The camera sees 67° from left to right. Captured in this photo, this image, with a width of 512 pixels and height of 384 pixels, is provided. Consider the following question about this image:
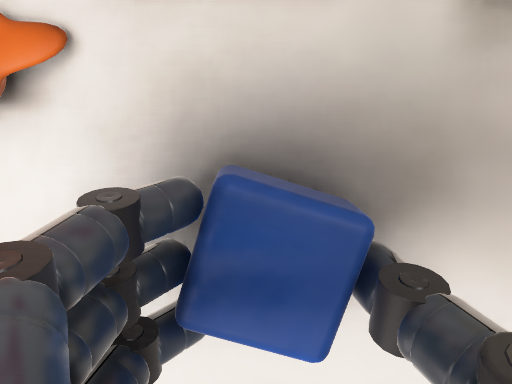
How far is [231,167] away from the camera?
12.4cm

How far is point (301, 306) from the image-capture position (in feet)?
0.374

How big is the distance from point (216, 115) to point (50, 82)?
0.056 m

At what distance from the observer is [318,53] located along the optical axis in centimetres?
12.7

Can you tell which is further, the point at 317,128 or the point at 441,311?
the point at 317,128

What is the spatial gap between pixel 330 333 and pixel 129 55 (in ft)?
0.355

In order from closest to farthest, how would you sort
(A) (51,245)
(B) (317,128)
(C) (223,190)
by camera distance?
(A) (51,245)
(C) (223,190)
(B) (317,128)

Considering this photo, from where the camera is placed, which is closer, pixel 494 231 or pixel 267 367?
pixel 494 231

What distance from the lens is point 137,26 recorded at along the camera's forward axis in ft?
0.404

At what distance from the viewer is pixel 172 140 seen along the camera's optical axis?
137mm

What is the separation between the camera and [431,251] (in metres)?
0.156

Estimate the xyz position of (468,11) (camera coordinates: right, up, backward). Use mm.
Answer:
(67, 57, -122)

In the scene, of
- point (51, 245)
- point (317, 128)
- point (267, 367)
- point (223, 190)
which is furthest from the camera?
point (267, 367)

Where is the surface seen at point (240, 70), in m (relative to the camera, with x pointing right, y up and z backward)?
(-0.005, 0.040, -0.128)

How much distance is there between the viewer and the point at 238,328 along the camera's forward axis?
11.5cm

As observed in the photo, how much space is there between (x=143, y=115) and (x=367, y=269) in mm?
90

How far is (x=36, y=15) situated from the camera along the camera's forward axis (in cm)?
12.1

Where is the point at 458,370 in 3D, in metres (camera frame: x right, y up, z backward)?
(0.046, -0.040, -0.087)

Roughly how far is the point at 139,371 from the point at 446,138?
0.127 meters

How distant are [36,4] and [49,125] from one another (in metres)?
0.038

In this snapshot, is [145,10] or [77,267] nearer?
[77,267]

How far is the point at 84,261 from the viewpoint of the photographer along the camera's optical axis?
83 mm

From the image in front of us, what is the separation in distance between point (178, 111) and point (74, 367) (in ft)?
0.272
